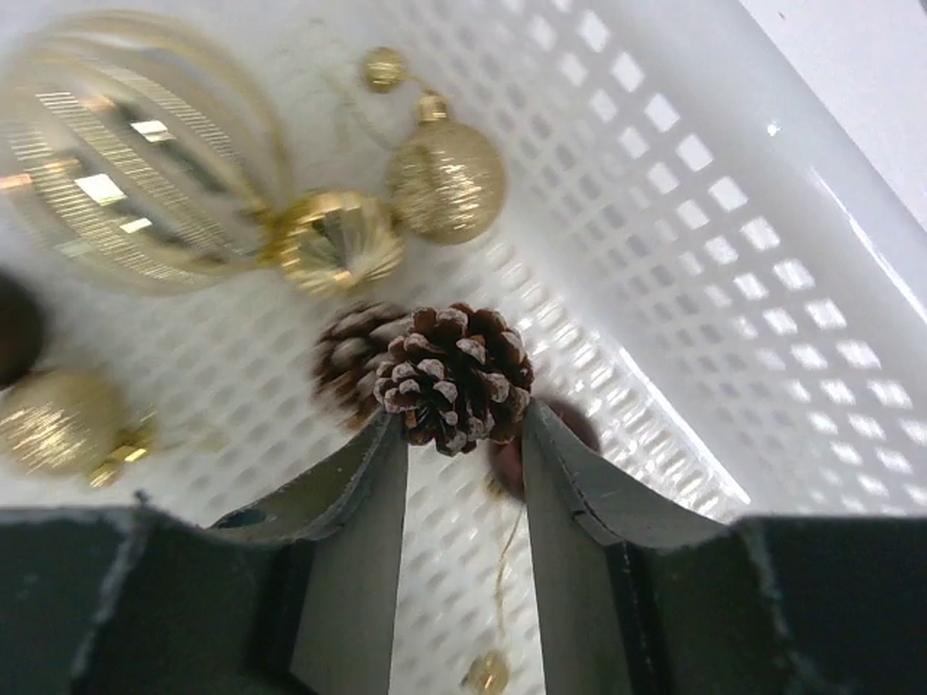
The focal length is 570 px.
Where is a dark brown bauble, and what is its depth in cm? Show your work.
Position in the image: (21, 312)
Opposite edges: (22, 285), (22, 377)
Size in pixels = 377 - 285 = 92 px
Actual size ≈ 3.1 cm
Depth = focal length · actual size / size in pixels = 570 · 3.1 / 92 = 19.2 cm
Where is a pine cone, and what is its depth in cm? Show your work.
Position in the image: (458, 375)
Opposite edges: (389, 357), (527, 401)
Size in pixels = √((527 - 389)² + (401 - 357)²) = 145 px
Actual size ≈ 3.7 cm
Depth = focal length · actual size / size in pixels = 570 · 3.7 / 145 = 14.5 cm
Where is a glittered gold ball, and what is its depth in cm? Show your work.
Position in the image: (63, 416)
Opposite edges: (63, 369), (63, 474)
Size in pixels = 474 - 369 = 105 px
Actual size ≈ 3.5 cm
Depth = focal length · actual size / size in pixels = 570 · 3.5 / 105 = 19.0 cm
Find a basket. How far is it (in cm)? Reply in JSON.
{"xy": [700, 261], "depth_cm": 13.5}
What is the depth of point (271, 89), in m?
0.20
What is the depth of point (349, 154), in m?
0.20
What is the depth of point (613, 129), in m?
0.13
